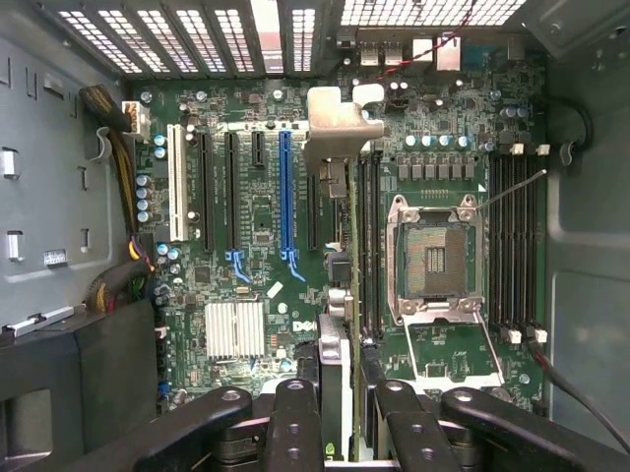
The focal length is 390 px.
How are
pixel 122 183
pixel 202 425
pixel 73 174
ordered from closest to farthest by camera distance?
pixel 202 425 < pixel 73 174 < pixel 122 183

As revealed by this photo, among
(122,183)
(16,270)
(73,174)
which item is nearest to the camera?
(16,270)

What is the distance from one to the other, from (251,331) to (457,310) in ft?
0.524

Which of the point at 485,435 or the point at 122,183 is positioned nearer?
the point at 485,435

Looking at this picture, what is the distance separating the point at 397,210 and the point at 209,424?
0.782 ft

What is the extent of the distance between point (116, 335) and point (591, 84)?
34.6 cm

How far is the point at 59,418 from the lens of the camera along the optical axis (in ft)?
0.590

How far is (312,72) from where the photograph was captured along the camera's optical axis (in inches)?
11.33

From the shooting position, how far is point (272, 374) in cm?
30.3

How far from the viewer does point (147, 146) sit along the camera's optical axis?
0.293 metres

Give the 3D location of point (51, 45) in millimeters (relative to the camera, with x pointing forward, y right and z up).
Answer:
(209, -143, 107)

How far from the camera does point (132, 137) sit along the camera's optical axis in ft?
0.926

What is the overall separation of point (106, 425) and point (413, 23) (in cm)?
31.0

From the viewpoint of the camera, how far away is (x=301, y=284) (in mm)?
302

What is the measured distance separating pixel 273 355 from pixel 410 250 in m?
0.136

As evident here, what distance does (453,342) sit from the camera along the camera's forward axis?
1.014ft

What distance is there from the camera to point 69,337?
0.607 feet

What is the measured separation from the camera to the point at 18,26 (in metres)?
0.185

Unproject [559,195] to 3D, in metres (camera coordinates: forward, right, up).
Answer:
(0.299, 0.191, 0.036)

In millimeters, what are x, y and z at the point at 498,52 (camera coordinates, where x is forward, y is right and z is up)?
(291, 140, 143)

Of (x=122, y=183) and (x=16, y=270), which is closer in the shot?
(x=16, y=270)

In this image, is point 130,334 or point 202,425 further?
point 130,334

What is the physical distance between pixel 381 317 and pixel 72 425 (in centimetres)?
20.9
